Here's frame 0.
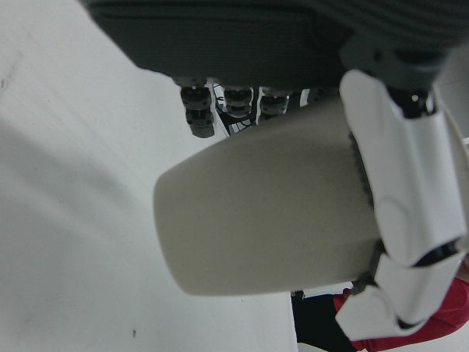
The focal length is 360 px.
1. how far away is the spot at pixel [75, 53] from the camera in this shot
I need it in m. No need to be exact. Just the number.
0.35
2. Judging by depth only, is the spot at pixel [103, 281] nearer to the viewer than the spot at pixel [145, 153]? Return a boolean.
True
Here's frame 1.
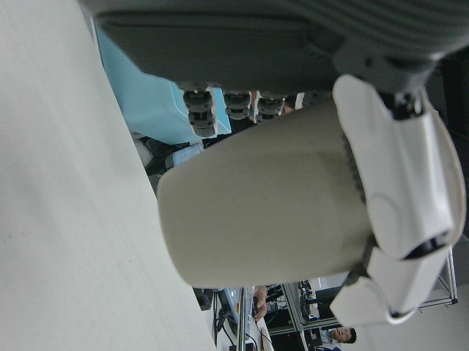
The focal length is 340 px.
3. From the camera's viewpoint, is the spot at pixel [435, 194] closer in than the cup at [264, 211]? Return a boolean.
True
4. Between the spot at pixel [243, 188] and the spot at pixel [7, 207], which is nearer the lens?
spot at pixel [243, 188]
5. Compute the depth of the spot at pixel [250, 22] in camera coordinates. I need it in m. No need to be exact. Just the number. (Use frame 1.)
0.07
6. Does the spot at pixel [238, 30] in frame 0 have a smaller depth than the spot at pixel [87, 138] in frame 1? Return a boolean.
True
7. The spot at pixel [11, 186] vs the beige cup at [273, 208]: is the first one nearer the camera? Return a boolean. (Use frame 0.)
False
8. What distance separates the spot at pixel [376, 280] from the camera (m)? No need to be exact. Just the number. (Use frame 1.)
0.09
